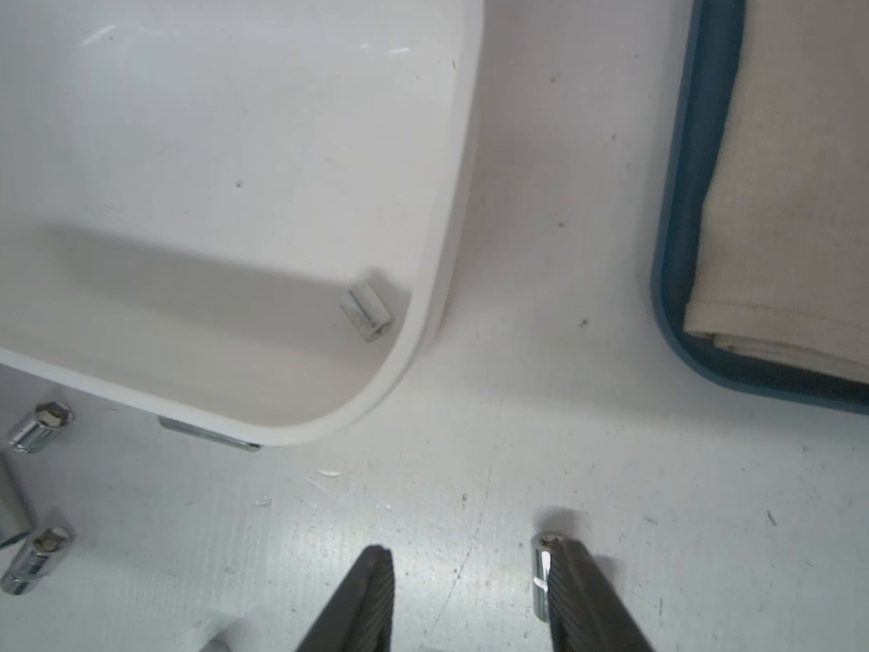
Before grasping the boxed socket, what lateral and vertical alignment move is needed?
left by 1.3 inches, then up by 0.3 inches

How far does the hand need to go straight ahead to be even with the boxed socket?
3.8 inches

